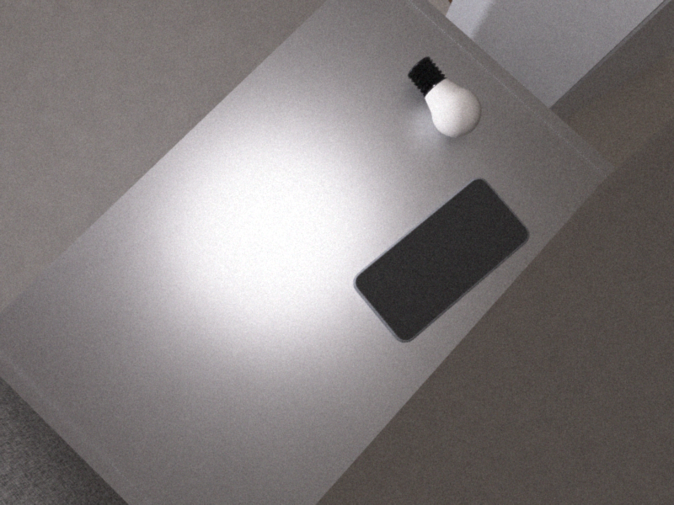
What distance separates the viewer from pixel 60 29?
1869 mm

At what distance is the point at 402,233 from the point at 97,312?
269mm

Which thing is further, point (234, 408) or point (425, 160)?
point (425, 160)

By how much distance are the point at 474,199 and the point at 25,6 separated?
191.2 centimetres

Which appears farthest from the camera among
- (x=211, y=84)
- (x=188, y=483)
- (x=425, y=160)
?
(x=211, y=84)

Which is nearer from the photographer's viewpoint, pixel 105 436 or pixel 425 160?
pixel 105 436

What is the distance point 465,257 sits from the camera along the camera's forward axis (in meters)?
0.507

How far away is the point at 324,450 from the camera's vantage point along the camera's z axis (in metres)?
0.486

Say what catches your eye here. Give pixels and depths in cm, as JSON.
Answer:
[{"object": "phone", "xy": [441, 259], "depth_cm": 50.6}, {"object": "bulb", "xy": [446, 99], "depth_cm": 49.5}]

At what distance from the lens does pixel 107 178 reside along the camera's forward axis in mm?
1808

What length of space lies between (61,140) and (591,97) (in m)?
1.528

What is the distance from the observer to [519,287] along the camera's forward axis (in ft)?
5.993

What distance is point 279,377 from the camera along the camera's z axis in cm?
49.2

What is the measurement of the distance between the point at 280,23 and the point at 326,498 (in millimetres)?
1493

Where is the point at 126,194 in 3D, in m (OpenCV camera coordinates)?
(-0.183, -0.050, 0.508)

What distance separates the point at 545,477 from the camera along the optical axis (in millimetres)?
1748

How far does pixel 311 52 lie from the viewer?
1.756 ft

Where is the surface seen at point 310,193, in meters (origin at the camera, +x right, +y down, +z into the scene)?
(-0.023, -0.052, 0.516)
